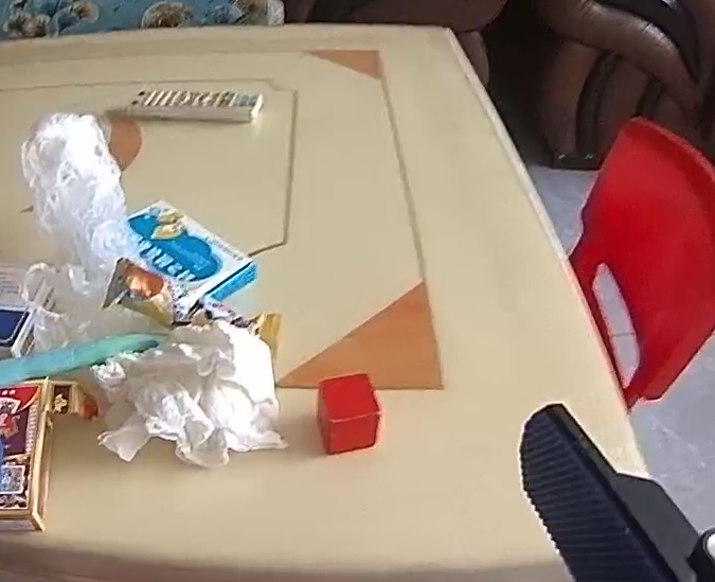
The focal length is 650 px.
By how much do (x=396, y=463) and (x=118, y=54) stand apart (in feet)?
2.27

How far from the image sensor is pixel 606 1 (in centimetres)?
123.6

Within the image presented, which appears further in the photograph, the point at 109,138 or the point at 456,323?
the point at 109,138

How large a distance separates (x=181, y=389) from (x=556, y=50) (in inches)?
50.17

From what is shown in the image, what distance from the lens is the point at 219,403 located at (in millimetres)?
331

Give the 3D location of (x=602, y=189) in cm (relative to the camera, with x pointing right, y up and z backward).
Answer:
(28.3, 11.0, -70.4)

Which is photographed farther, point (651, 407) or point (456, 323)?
point (651, 407)

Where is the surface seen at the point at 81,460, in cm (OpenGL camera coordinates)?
(-15.0, -9.7, -33.0)

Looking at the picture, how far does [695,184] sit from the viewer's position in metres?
0.57

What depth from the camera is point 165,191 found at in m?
0.54

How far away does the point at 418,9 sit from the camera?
1.23 meters

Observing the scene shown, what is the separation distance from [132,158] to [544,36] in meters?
1.09

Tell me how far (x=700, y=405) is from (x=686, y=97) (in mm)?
796

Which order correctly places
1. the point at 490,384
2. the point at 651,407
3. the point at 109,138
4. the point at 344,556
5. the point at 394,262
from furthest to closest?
1. the point at 651,407
2. the point at 109,138
3. the point at 394,262
4. the point at 490,384
5. the point at 344,556

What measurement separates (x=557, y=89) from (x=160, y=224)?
117.2 cm

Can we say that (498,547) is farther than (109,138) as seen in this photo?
No

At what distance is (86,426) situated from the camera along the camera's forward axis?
0.35m

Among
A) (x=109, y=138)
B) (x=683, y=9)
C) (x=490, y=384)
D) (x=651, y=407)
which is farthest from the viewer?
(x=683, y=9)

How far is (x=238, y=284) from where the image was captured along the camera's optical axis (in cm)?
43.8

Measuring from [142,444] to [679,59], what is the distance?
4.759ft

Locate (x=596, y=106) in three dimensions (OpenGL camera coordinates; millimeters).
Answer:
(573, 415, -1415)

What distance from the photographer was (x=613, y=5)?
1241mm

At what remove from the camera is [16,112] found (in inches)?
25.73
